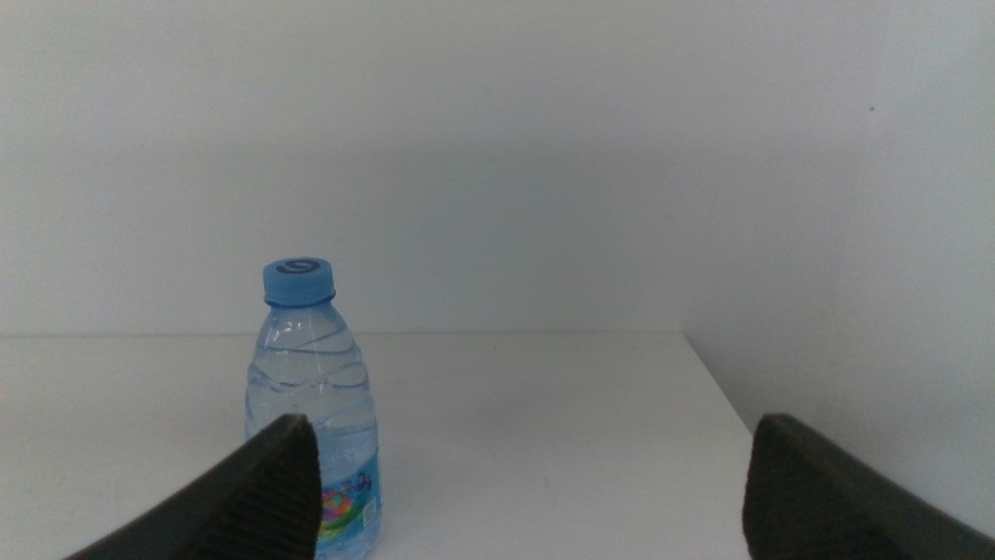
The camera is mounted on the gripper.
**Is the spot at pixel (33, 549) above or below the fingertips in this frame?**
below

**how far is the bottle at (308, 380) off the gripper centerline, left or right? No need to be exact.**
9 cm left

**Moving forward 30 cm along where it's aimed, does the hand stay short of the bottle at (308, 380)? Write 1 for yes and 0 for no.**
0

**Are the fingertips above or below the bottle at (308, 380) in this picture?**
below

